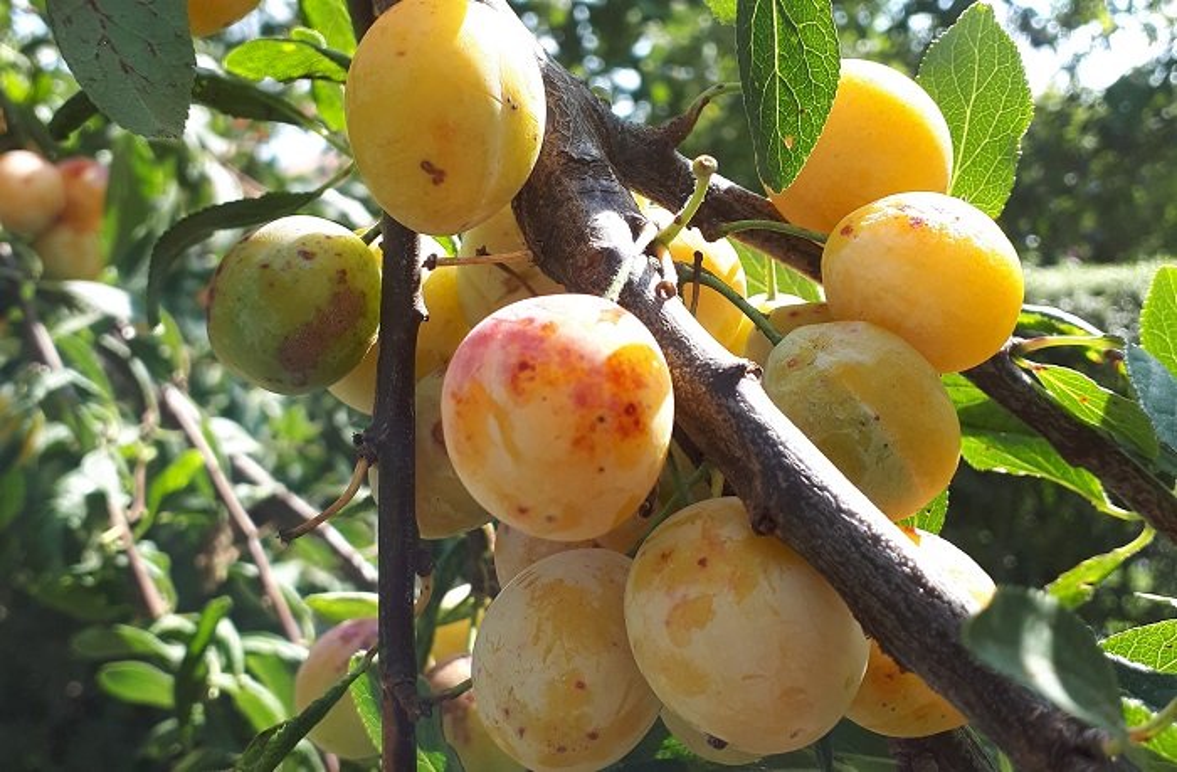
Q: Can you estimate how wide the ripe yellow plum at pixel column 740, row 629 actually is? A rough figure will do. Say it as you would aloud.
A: Three centimetres.
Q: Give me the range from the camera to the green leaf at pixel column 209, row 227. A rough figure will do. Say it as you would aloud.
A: Twenty-eight centimetres.
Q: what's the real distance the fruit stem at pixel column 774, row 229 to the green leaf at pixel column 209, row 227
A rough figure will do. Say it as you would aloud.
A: Ten centimetres.
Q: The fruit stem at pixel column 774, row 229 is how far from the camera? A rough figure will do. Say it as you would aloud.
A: Twenty-three centimetres.
